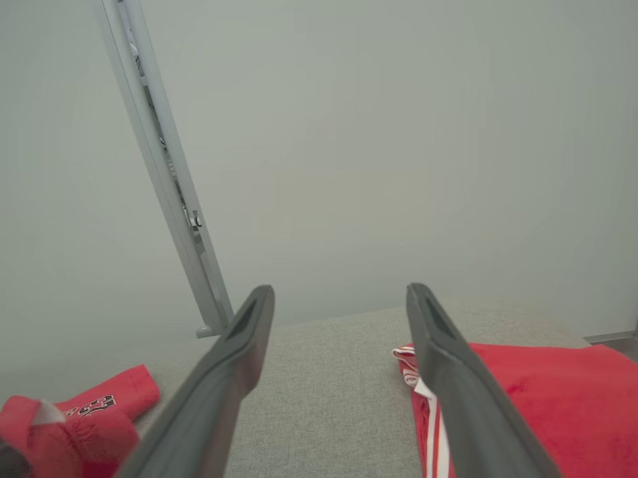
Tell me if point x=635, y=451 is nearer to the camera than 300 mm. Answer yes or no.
yes
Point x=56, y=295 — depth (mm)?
729 mm
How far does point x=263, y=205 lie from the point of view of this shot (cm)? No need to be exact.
67 cm
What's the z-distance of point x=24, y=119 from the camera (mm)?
621 mm
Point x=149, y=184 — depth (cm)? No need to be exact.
66 cm
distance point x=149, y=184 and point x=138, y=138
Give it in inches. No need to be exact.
3 in
